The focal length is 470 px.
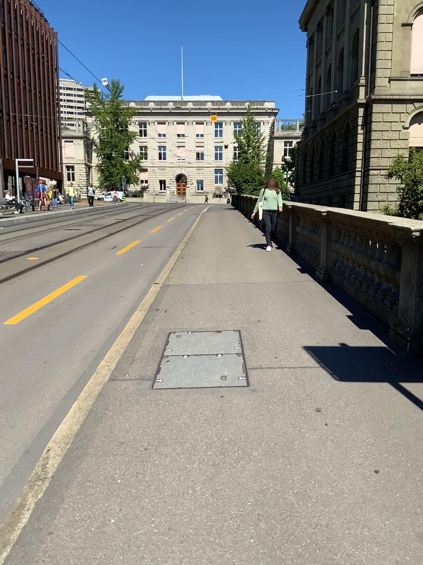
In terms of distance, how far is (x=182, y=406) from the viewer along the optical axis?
3107 millimetres

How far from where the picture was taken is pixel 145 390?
3.37 meters

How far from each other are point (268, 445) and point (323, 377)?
1.09 metres

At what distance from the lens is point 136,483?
229 centimetres

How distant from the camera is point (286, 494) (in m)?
2.17

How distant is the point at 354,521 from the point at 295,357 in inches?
78.7

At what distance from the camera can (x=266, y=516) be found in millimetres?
2031

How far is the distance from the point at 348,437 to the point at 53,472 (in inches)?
63.6

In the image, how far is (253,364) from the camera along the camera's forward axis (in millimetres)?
3809

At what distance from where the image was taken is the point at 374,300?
4.95 metres

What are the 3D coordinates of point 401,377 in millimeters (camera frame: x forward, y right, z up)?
(3463, 1394, -713)

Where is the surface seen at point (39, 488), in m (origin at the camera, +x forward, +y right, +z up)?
(2.29, -0.85, -1.01)

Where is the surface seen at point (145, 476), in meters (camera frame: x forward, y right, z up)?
(2.34, -0.33, -0.98)

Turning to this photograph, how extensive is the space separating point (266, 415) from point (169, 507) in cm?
101

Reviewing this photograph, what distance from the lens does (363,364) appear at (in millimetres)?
3781

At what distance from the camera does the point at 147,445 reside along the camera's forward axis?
2.63 meters
